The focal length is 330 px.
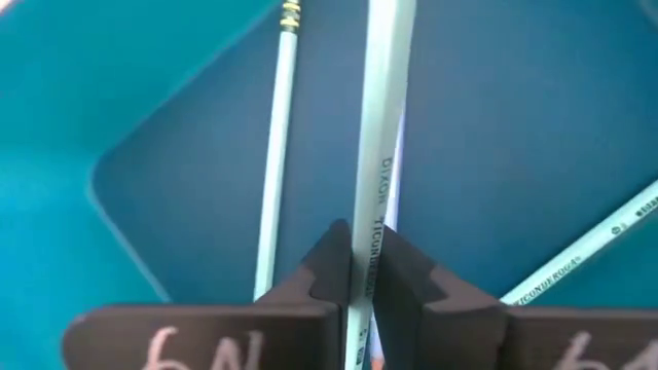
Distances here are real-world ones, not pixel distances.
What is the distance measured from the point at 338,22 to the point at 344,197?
0.076m

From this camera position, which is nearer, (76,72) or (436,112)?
(76,72)

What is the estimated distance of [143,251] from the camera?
6.18 inches

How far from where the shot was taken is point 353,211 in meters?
0.146

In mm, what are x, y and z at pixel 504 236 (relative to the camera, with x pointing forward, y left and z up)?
(141, -75, -23)

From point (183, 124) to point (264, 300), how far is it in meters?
0.118

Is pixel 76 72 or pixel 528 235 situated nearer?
pixel 76 72

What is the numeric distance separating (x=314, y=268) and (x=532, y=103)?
4.83 inches

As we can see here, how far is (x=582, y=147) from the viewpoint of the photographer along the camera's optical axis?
13.7cm

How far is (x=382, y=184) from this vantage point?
0.236 feet

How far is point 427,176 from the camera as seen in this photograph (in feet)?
0.471

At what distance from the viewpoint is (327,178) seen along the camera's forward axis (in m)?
0.147

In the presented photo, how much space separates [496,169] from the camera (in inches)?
5.55

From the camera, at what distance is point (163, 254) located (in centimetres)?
15.6

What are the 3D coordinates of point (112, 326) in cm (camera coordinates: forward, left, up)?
(3.3, 2.2, -1.4)

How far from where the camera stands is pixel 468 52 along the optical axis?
0.140m

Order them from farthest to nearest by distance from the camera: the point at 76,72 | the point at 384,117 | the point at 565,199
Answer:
the point at 565,199
the point at 76,72
the point at 384,117

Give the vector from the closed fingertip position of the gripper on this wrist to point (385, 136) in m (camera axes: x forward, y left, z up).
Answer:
(-0.041, -0.001, 0.028)

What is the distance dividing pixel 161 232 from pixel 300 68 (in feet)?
0.325

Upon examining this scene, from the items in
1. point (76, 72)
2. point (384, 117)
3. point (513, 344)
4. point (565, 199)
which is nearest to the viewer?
point (513, 344)

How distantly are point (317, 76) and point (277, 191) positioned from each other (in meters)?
0.054

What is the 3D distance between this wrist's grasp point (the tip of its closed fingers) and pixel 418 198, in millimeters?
47

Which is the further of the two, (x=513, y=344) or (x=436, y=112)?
(x=436, y=112)

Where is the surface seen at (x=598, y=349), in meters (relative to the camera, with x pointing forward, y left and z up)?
(0.035, -0.029, -0.018)

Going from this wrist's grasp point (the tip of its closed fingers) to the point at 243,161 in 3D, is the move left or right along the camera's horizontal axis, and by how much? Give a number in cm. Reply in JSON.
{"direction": "left", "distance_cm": 4.9}

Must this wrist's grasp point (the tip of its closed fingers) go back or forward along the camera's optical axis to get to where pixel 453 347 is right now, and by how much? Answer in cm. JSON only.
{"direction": "back", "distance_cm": 5.9}

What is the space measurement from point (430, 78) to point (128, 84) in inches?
4.88
